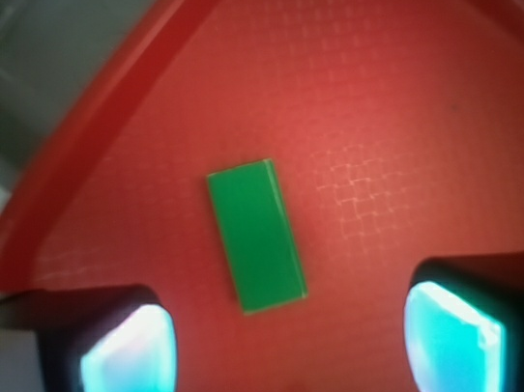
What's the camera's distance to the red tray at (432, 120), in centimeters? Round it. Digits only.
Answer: 16
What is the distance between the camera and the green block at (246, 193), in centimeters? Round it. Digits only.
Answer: 14
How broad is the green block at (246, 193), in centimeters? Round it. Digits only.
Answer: 3
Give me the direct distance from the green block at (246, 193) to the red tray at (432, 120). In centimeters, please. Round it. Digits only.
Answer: 10
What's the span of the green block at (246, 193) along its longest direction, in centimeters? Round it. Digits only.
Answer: 6
